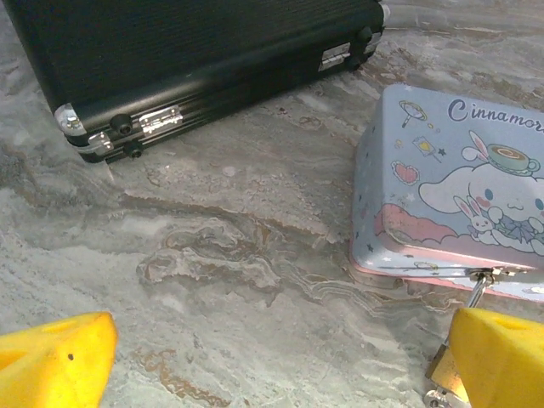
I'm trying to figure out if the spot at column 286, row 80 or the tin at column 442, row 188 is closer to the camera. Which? The tin at column 442, row 188.
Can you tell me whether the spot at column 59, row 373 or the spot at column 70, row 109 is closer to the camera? The spot at column 59, row 373.
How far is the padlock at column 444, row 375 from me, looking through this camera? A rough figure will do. 22cm.
